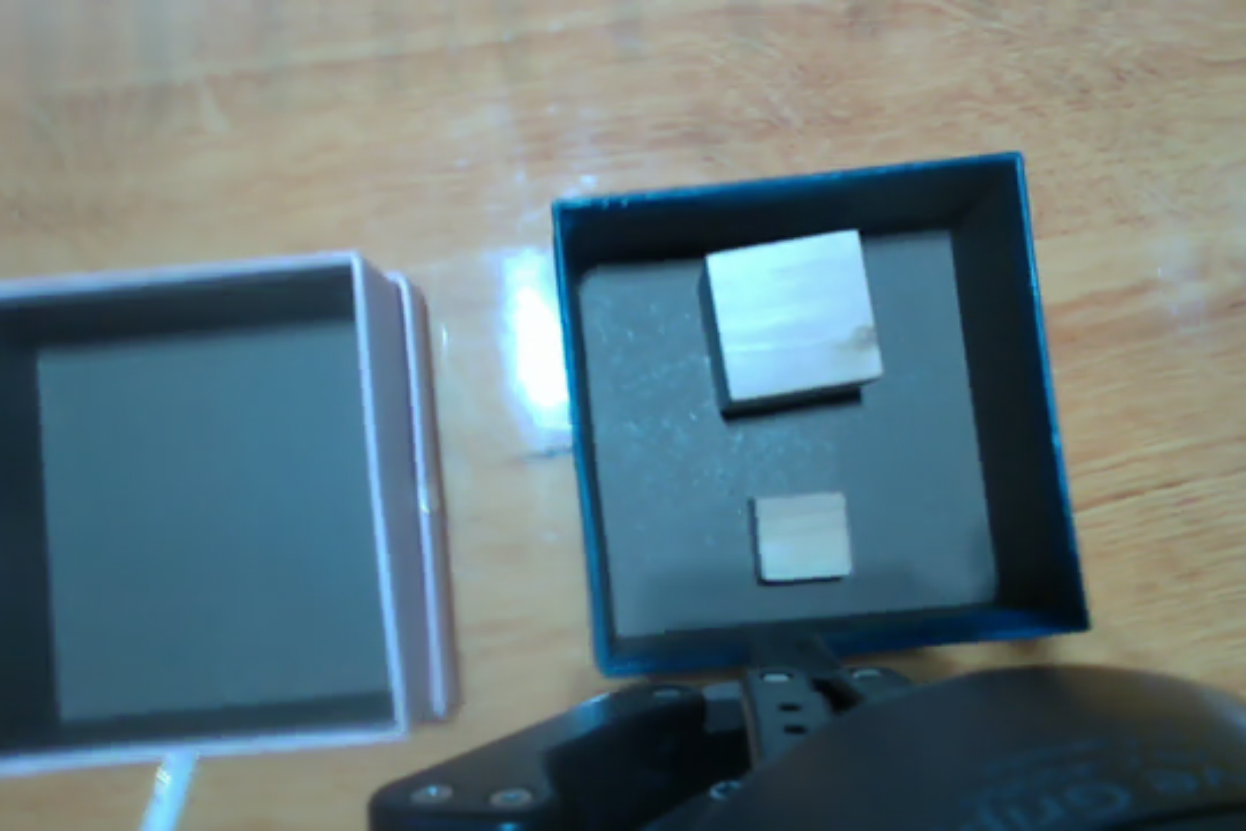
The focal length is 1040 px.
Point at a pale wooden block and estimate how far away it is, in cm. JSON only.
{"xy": [804, 543], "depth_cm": 35.5}
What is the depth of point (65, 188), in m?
0.404
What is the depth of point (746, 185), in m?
0.322
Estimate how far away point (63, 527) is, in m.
0.391
